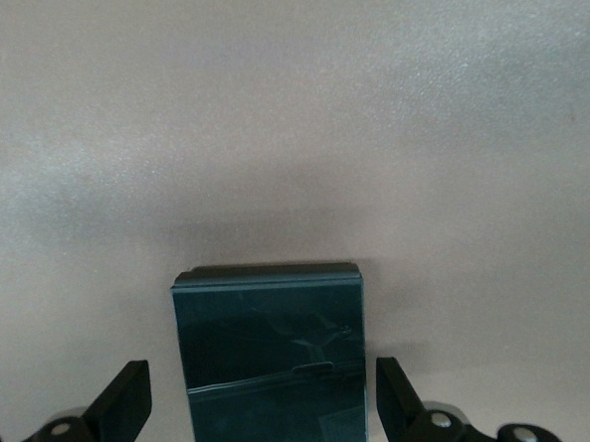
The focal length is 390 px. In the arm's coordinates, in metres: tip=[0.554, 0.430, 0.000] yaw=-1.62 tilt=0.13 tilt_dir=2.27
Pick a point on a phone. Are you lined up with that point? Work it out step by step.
Phone: at (271, 354)
Going straight down, the gripper lands at: (263, 365)
Error right in the picture ≈ 0.005 m
Error up in the picture ≈ 0.014 m
Picture right, in the arm's axes = (cos(yaw), sin(yaw)) = (cos(-1.62), sin(-1.62)) = (-0.049, -0.999)
Picture up, in the arm's axes = (-sin(yaw), cos(yaw)) = (0.999, -0.049)
Move = error right × picture right + error up × picture up = 0.005 × (-0.049, -0.999) + 0.014 × (0.999, -0.049) = (0.014, -0.006) m
New position = tip + move = (0.554, 0.430) + (0.014, -0.006) = (0.568, 0.424) m
Distance to move = √(0.014² + (-0.006)²) = 0.015 m
Lined up (within 0.02 m)? 0.015 < 0.02, so yes
